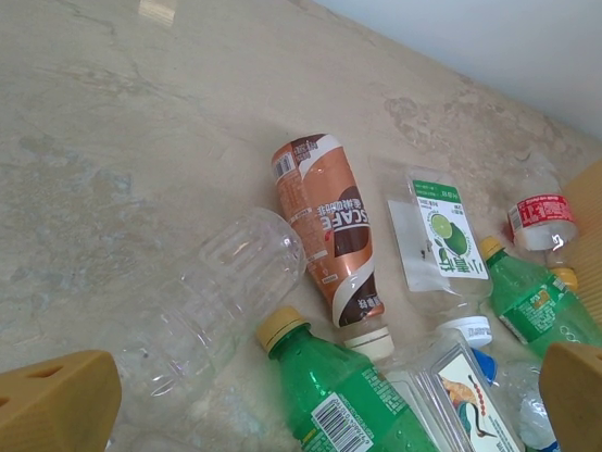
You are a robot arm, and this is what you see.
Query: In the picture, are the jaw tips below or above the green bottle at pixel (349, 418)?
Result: Above
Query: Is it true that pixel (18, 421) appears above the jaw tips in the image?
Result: No
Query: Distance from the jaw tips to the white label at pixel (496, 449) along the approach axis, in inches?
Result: 4 in
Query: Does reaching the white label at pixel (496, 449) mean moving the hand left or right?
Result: Right
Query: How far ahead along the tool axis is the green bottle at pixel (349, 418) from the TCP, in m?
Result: 0.08 m
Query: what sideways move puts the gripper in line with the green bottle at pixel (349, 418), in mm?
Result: Right: 13 mm
